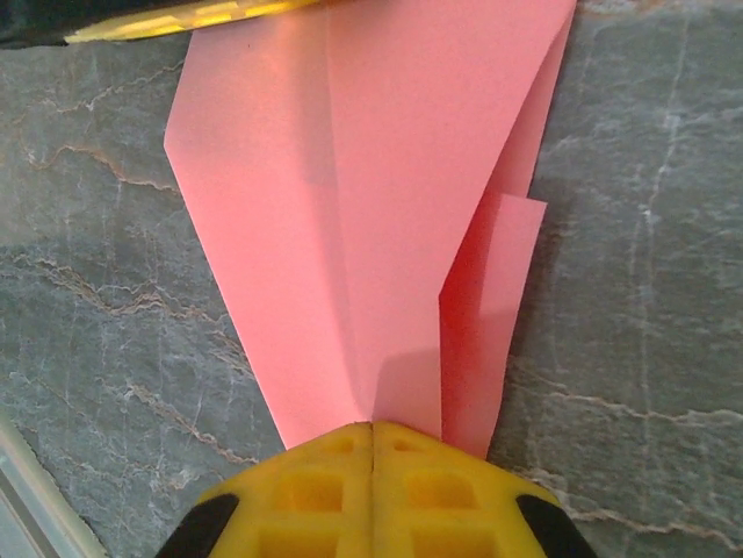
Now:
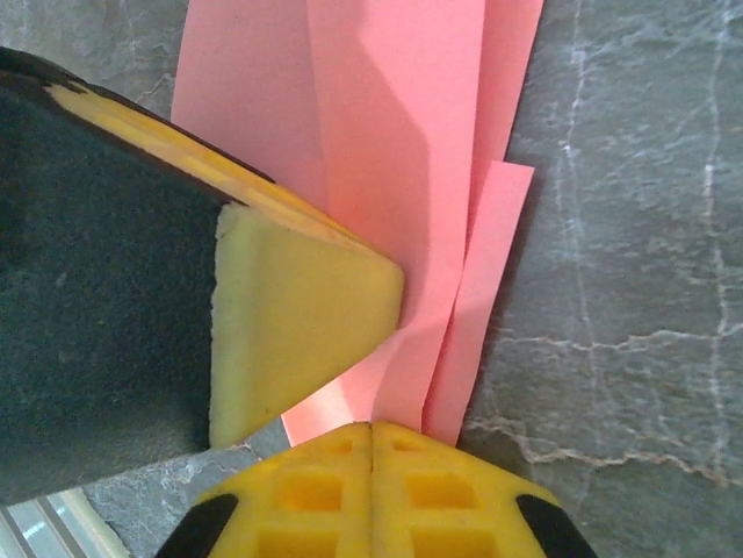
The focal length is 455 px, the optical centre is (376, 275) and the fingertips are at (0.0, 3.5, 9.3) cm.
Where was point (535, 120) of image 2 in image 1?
[616, 178]
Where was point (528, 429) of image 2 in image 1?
[570, 485]
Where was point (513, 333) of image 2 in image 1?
[565, 388]
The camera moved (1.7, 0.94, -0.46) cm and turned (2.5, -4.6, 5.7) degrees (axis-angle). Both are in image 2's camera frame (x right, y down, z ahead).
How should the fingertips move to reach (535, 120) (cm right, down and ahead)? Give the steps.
Match in image 1: (616, 178)
Lens distortion: small
Without the rotation = (616, 178) rotated by (-2.5, 4.6, -5.7) degrees = (652, 169)
Parallax in x = 652 - 535 = 117 px
Pixels from centre = 652 - 376 = 276 px
Depth = (focal length * move right - pixels from centre * move ahead) / parallax = (455 * 1.7 - 276 * (-0.46)) / 117 = (773.5 - (-126.96)) / 117 = 900.46 / 117 = 7.7 cm
Right of the camera = (x - centre x) * depth / focal length = (535 - 376) * 7.7 / 455 = 2.7 cm
Down from the camera = (y - centre y) * depth / focal length = (120 - 275) * 7.7 / 455 = -2.6 cm
Offset = (right, down, depth) - fingertips = (2.7, -2.6, 7.7) - (0.0, 3.5, 9.3) = (2.7, -6.1, -1.6) cm
If I closed now, would that point be between the fingertips? no
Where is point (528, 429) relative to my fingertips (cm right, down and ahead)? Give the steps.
Match in image 1: (570, 485)
Lens distortion: small
Without the rotation = (570, 485) rotated by (-2.5, 4.6, -5.7) degrees = (642, 495)
Parallax in x = 642 - 528 = 114 px
Pixels from centre = 642 - 376 = 266 px
Depth = (focal length * move right - pixels from centre * move ahead) / parallax = (455 * 1.7 - 266 * (-0.46)) / 114 = (773.5 - (-122.36)) / 114 = 895.86 / 114 = 7.9 cm
Right of the camera = (x - centre x) * depth / focal length = (528 - 376) * 7.9 / 455 = 2.6 cm
Down from the camera = (y - centre y) * depth / focal length = (429 - 275) * 7.9 / 455 = 2.7 cm
Offset = (right, down, depth) - fingertips = (2.6, 2.7, 7.9) - (0.0, 3.5, 9.3) = (2.6, -0.8, -1.4) cm
If I closed now, would that point be between the fingertips? maybe
